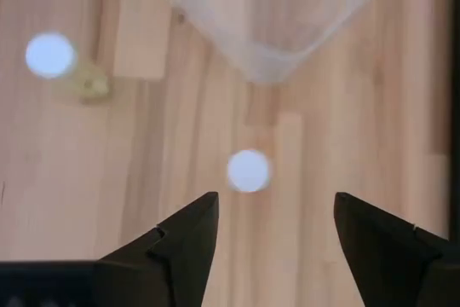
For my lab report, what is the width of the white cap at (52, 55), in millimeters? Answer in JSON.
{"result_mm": 28}
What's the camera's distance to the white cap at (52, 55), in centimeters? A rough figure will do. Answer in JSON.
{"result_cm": 16}
